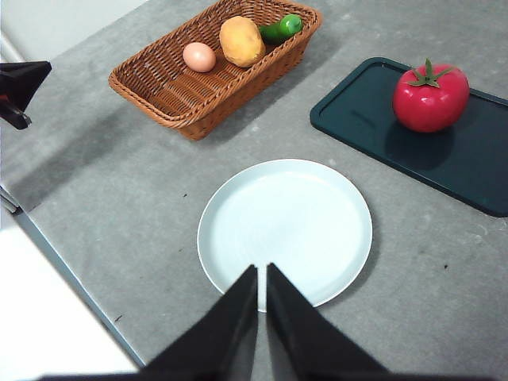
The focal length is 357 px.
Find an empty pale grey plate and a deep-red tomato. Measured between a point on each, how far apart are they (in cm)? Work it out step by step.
Empty pale grey plate: pixel (239, 207), depth ≈ 42.2 cm
Deep-red tomato: pixel (430, 96), depth ≈ 39.0 cm
Offset in the image plane ≈ 24.2 cm
Depth offset = 42.2 - 39.0 = 3.2 cm
Straight-line distance = sqrt(offset in the image plane^2 + depth offset^2) = sqrt(24.2^2 + 3.2^2) = 24.4 cm
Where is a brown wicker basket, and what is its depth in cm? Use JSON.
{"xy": [152, 83], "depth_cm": 57.2}
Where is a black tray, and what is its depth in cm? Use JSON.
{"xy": [373, 111], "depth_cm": 47.5}
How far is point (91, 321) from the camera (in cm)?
37.7
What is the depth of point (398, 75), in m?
0.509
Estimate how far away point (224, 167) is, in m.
0.470
